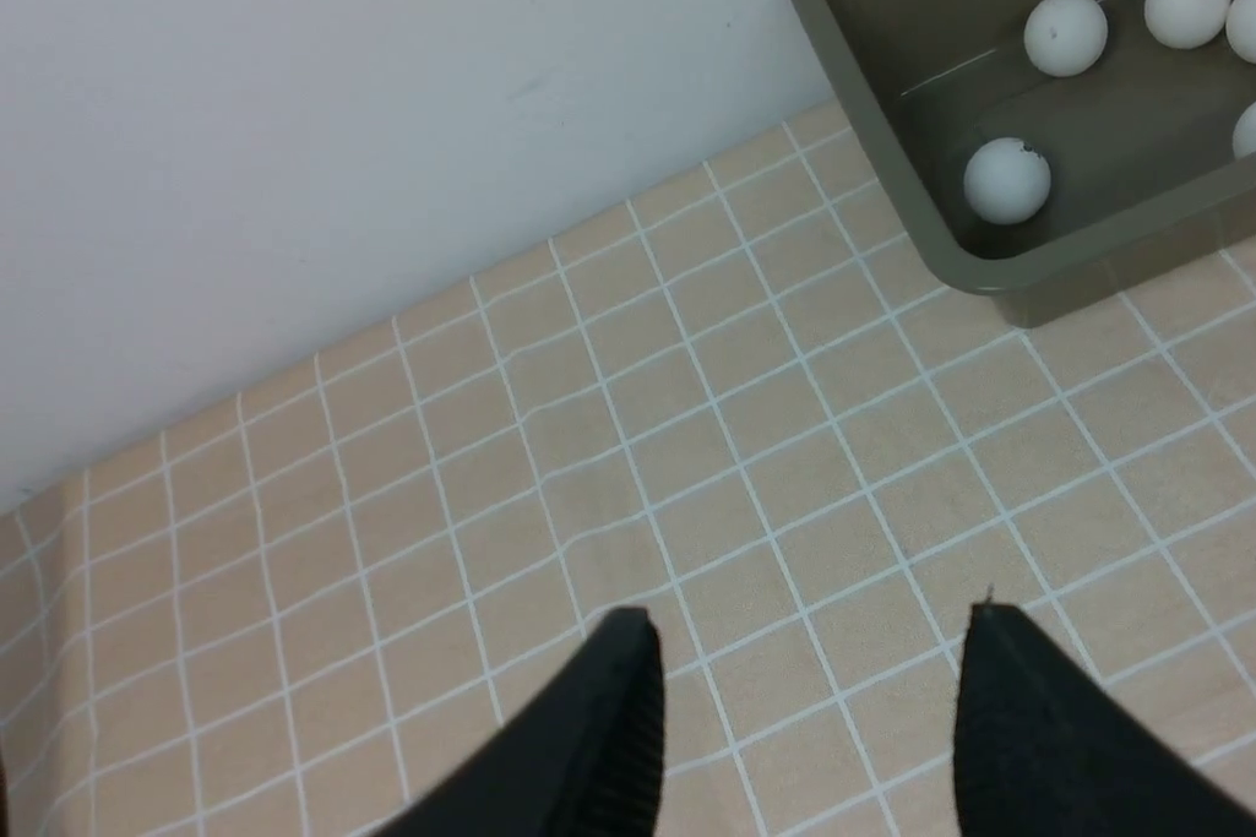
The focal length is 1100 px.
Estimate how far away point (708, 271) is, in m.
0.573
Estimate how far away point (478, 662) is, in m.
0.502
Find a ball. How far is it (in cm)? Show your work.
Pixel: (1006, 170)
Opposite edges: (976, 212), (1037, 150)
Apparent span = √((1037 − 976)² + (212 − 150)²) = 87 px
True span ≈ 3.9 cm
Depth = focal length × true span ÷ apparent span = 1100 × 3.9 ÷ 87 = 49.3 cm
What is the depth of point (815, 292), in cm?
55.0
